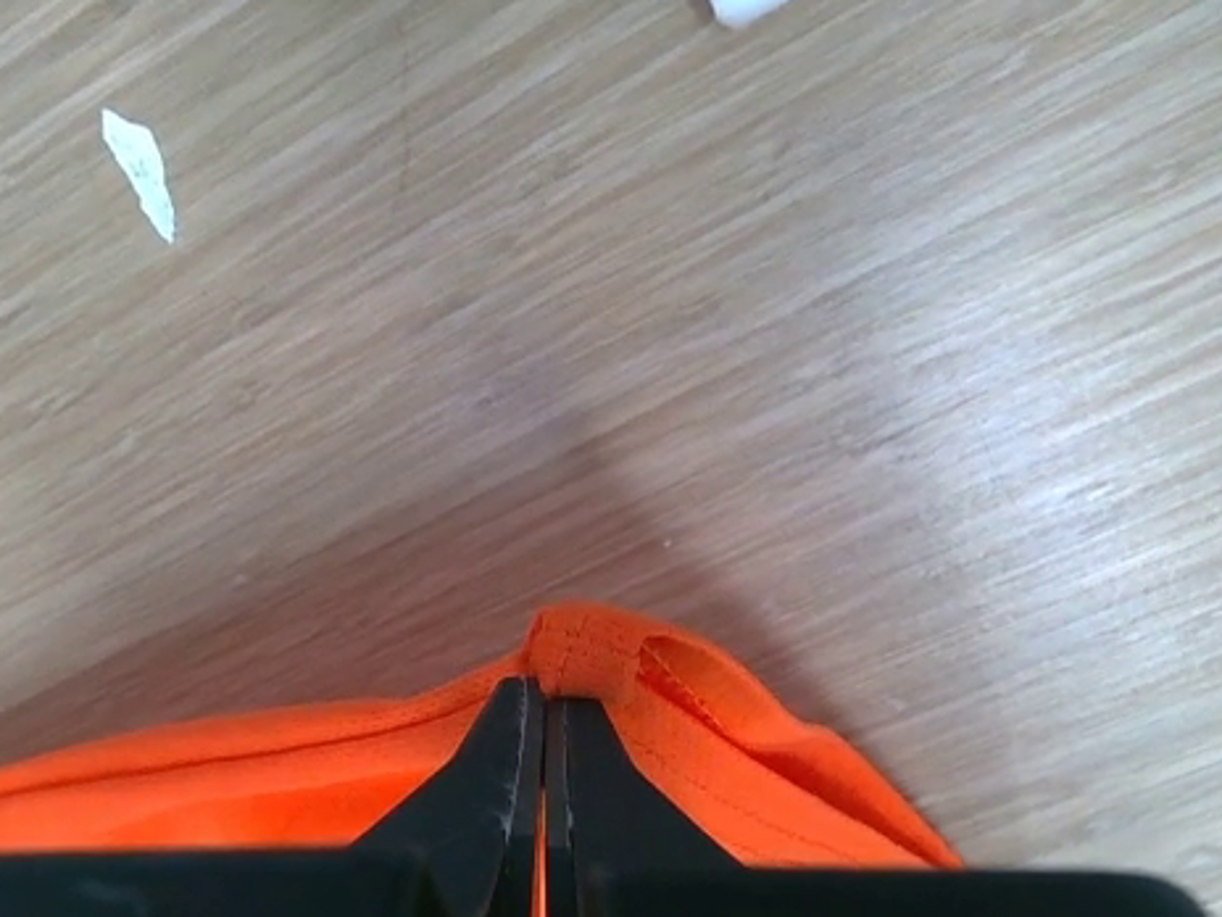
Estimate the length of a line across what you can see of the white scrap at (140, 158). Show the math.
Actual size ≈ 2.6 cm
Edge pixels: (117, 115), (176, 224)
Size in the image = √((176 − 117)² + (224 − 115)²) = 124 px
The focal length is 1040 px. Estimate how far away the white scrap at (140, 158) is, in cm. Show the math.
Depth = focal length × actual size / size in the image = 1040 × 2.6 / 124 = 21.8 cm
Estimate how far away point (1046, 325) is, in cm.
21.5
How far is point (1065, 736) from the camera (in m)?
0.24
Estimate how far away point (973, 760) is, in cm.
24.5
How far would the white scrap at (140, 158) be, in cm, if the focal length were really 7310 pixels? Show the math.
Depth = focal length × actual size / size in the image = 7310 × 2.6 / 124 = 153.3 cm
